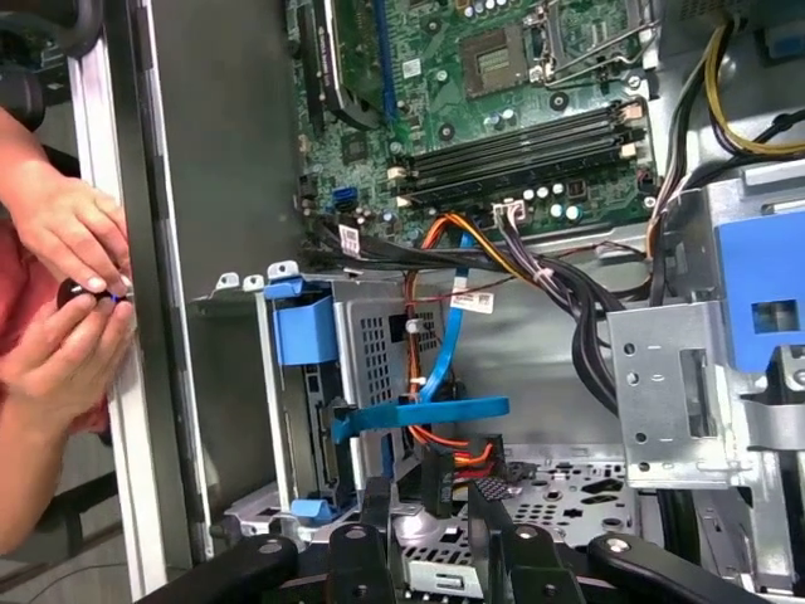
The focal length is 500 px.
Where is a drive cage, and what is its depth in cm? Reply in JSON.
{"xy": [379, 354], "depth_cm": 26.6}
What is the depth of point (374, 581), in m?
0.092
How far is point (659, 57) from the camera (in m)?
0.293
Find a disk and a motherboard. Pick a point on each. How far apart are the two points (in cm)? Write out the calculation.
Disk: at (303, 332), depth ≈ 22.9 cm
Motherboard: at (503, 76), depth ≈ 32.6 cm
Difference across the image ≈ 19.8 cm
Depth difference = 32.6 - 22.9 = 9.7 cm
Straight-line distance = √(difference across the image² + depth difference²) = √(19.8² + 9.7²) = 22.0 cm
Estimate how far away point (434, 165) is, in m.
0.340
